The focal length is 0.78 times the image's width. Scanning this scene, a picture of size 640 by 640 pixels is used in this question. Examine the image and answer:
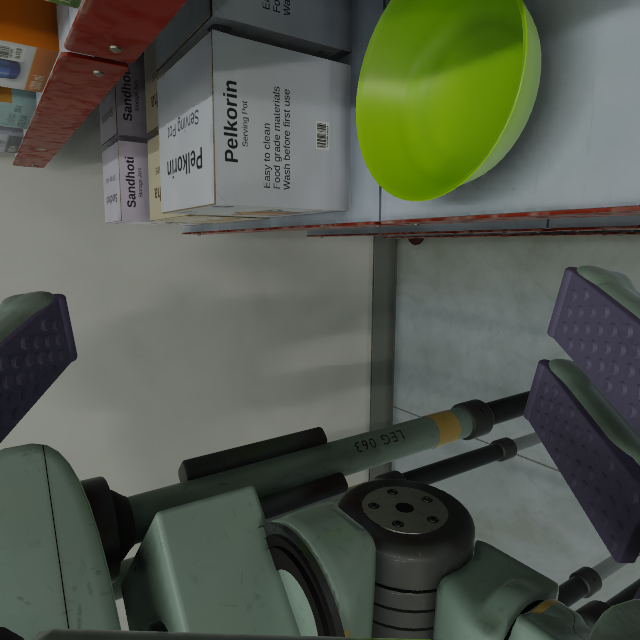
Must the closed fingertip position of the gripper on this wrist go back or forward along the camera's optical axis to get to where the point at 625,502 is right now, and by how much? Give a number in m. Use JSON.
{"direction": "back", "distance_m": 0.034}

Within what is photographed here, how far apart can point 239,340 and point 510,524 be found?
1.008m

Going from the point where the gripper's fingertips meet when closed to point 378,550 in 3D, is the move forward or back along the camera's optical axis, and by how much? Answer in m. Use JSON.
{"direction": "forward", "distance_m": 0.227}

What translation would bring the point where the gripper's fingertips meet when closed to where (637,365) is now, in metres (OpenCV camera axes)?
(0.062, 0.005, -0.036)

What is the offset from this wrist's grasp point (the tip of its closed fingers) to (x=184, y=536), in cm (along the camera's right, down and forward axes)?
(-9.4, 15.1, 23.1)

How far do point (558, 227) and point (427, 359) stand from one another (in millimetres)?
969

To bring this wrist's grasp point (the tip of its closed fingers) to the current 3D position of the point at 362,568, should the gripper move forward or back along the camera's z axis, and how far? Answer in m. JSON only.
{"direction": "forward", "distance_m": 0.204}

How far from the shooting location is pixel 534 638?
29.3cm

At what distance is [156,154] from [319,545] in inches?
33.63

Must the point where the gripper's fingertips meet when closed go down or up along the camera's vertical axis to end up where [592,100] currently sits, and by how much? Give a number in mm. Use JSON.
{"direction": "up", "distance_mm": 193}

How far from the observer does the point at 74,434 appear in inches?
53.20

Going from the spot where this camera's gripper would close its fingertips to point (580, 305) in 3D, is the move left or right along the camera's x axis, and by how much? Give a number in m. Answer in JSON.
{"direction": "right", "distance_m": 0.061}

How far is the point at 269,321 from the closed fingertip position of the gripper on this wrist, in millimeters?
1517

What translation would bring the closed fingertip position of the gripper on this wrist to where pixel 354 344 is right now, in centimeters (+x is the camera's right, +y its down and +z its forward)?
(12.9, 8.5, 171.7)

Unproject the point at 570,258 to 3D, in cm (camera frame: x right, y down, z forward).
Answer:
(65.9, -16.2, 133.1)

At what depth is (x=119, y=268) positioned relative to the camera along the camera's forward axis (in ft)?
4.473

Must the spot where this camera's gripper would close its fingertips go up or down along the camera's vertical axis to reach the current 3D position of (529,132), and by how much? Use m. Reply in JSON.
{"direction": "up", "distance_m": 0.184}

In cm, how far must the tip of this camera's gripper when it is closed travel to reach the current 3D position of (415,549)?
28.1

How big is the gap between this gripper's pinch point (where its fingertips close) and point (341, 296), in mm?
1662

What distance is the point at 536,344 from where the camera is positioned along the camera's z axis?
1432mm
